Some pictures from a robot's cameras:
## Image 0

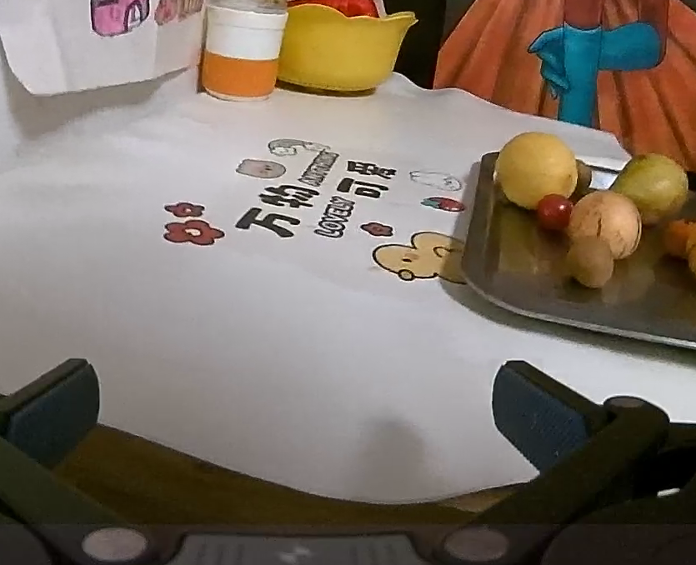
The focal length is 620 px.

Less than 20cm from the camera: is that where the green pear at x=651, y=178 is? no
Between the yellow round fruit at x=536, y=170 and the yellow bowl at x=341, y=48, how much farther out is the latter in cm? 23.7cm
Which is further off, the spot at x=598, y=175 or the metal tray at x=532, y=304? the spot at x=598, y=175
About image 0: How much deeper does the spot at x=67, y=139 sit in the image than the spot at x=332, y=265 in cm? 8.9cm
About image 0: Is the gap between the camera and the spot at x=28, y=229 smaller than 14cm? no
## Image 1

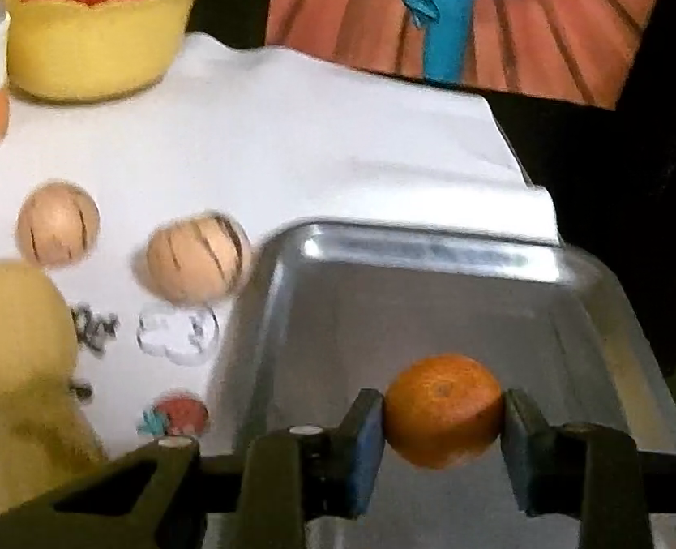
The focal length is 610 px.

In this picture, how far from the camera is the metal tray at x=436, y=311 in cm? 31.7cm
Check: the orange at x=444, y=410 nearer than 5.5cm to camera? no
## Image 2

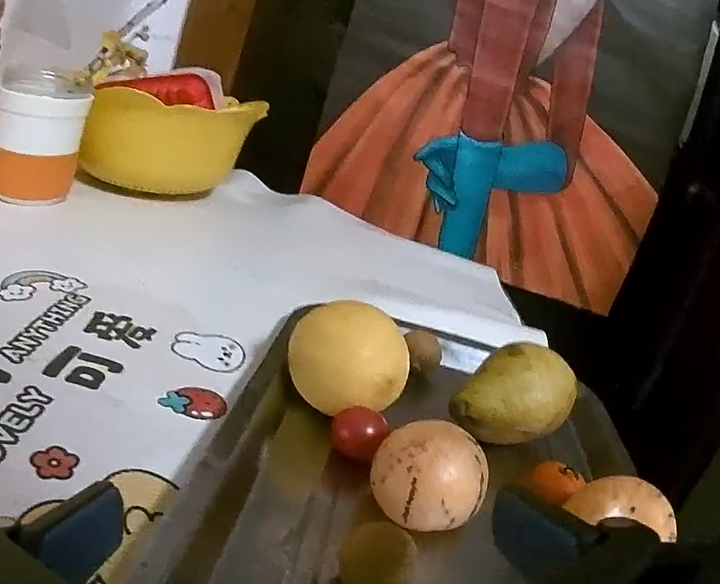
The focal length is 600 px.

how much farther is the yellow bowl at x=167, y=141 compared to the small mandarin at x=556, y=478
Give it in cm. 24.9cm
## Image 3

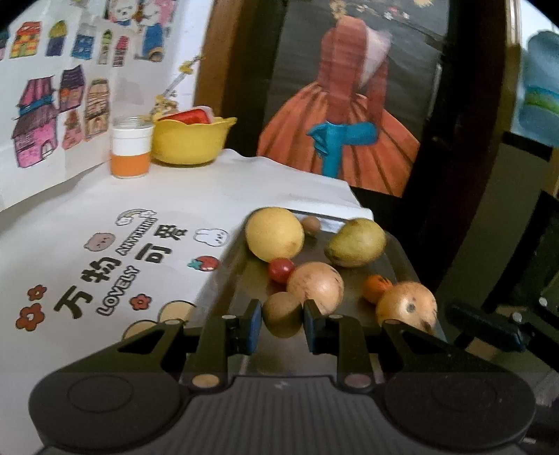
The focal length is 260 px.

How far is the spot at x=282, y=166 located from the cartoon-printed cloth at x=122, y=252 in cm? 48.3cm
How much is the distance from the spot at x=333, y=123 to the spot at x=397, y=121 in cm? 24.9cm
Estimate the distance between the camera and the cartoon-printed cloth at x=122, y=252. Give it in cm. 23.0cm
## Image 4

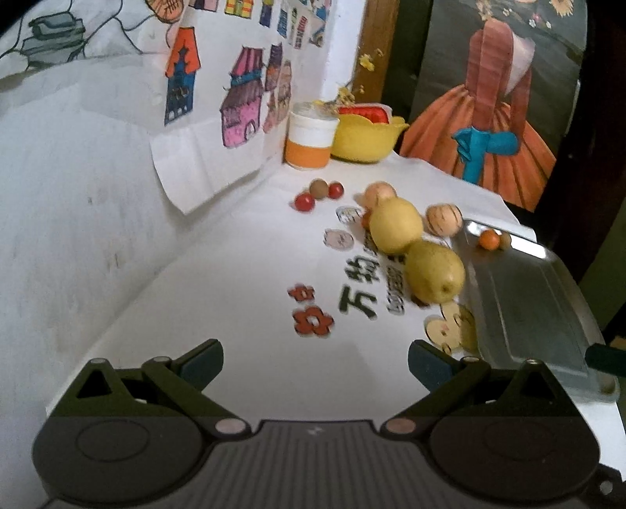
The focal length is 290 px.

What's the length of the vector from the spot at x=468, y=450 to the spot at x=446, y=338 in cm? 19.1cm
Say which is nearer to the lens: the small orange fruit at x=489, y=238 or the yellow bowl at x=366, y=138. the small orange fruit
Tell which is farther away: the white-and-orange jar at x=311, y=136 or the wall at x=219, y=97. the white-and-orange jar
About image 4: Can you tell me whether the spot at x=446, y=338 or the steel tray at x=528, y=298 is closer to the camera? the spot at x=446, y=338
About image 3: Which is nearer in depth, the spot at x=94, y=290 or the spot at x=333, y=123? the spot at x=94, y=290
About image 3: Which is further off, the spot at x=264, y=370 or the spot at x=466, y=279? the spot at x=466, y=279
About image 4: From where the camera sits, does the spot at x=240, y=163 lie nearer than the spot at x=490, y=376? no
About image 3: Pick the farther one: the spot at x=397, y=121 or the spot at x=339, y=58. the spot at x=397, y=121
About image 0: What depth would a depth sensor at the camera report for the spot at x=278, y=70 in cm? 67.3cm
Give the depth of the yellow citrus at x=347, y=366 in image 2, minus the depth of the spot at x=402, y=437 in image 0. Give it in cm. 6.7cm
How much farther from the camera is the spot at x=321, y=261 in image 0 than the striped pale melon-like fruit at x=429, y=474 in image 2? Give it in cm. 9.3cm
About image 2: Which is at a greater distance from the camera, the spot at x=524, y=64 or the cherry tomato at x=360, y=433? the spot at x=524, y=64
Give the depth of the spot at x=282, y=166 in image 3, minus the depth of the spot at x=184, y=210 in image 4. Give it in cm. 42.3cm
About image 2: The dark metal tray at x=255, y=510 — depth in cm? 20.6cm
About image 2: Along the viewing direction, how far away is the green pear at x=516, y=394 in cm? 28.3cm
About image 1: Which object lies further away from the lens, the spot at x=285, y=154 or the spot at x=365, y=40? the spot at x=365, y=40
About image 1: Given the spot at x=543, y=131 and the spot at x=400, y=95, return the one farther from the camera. the spot at x=543, y=131
